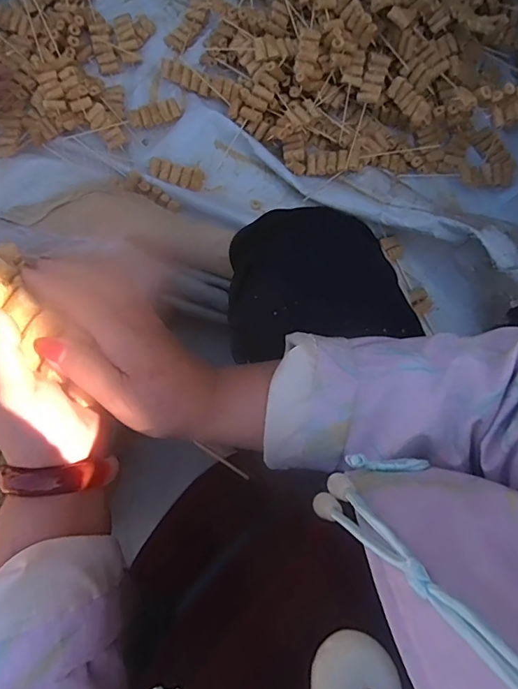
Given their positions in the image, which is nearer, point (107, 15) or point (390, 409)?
point (390, 409)

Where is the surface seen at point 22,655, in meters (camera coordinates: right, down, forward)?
(-0.120, 0.155, 0.256)

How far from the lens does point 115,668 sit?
291 millimetres

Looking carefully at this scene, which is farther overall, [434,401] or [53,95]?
[53,95]

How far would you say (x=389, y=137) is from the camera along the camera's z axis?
0.829 meters

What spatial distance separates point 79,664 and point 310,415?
0.183m

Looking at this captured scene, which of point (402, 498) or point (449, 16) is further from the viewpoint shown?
point (449, 16)

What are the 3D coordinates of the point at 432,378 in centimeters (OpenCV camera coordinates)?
(10.6, 1.9, 29.7)

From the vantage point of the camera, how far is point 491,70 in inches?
34.29

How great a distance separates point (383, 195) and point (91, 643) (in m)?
0.719

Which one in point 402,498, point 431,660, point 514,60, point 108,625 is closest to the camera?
point 431,660

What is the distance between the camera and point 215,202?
0.801m

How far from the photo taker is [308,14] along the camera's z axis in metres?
0.771

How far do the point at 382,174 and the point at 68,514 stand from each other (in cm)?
72.9

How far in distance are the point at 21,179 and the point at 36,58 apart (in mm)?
224

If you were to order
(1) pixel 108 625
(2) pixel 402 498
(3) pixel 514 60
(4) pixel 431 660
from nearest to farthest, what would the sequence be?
(4) pixel 431 660 < (2) pixel 402 498 < (1) pixel 108 625 < (3) pixel 514 60

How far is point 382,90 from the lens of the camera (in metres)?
0.783

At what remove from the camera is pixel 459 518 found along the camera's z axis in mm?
215

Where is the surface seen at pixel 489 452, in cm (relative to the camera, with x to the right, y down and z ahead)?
(13.5, 6.1, 29.0)

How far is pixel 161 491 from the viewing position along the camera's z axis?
2.919 feet

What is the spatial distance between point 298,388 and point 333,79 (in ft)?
2.349

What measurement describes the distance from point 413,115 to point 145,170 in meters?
0.475

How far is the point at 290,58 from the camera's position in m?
0.782
